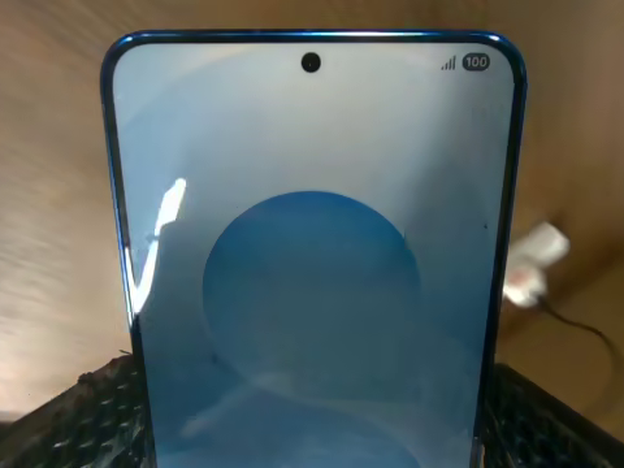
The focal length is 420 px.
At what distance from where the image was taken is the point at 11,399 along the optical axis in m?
0.355

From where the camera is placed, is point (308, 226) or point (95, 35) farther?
point (95, 35)

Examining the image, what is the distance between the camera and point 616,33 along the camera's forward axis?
336 millimetres

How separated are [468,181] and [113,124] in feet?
0.216

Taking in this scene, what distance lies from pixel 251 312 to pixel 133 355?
0.028 metres

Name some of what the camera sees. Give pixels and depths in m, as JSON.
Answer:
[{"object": "phone", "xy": [311, 260], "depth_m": 0.083}]

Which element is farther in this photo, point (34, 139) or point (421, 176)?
point (34, 139)

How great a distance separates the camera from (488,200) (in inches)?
3.06

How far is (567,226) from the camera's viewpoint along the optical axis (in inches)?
22.98

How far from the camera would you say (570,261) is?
0.700 metres

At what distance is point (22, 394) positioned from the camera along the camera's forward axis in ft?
1.174

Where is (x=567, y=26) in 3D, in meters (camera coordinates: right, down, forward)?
(0.191, -0.155, 0.308)

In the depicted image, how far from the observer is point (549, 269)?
0.682 metres

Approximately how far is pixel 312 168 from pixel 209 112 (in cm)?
2.1

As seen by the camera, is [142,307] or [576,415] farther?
[142,307]

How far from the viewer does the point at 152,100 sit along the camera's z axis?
7.6cm

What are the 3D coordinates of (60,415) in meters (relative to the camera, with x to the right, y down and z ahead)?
(-0.041, 0.029, 0.069)
